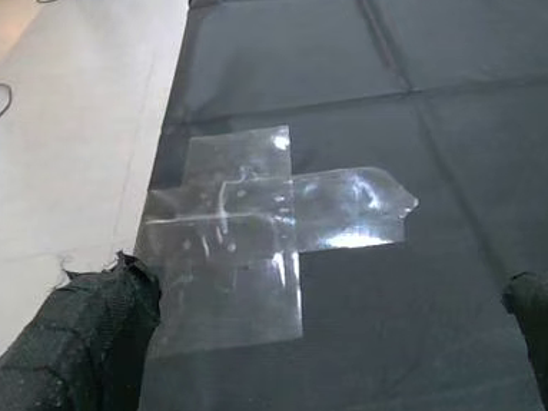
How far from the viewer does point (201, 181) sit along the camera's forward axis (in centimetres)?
31.7

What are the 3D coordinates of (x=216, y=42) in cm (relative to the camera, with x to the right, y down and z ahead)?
(-4.5, -13.1, 46.7)

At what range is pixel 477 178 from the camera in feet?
0.942

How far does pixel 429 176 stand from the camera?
29.4cm

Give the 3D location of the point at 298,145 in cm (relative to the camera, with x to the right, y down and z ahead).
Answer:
(1.4, -3.5, 33.8)

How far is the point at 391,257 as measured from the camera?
0.851 ft

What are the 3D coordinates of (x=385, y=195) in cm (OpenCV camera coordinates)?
(5.7, -0.5, 29.2)

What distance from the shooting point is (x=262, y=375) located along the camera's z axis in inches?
8.65

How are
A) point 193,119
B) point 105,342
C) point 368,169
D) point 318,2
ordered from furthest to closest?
1. point 318,2
2. point 193,119
3. point 368,169
4. point 105,342

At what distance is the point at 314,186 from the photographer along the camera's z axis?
0.306 m

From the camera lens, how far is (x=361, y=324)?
233 millimetres

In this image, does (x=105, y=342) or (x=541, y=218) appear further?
(x=541, y=218)

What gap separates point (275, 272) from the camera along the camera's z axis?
262 millimetres

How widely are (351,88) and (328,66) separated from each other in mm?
38

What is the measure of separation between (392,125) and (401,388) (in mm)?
176

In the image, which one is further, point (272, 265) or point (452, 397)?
point (272, 265)

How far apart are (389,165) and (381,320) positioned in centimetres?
10.3

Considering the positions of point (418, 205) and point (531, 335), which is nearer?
point (531, 335)

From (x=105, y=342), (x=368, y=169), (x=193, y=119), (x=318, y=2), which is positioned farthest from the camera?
(x=318, y=2)

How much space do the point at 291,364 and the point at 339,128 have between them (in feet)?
0.549

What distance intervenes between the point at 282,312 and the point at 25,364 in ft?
0.586

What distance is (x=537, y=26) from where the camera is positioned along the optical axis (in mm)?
417
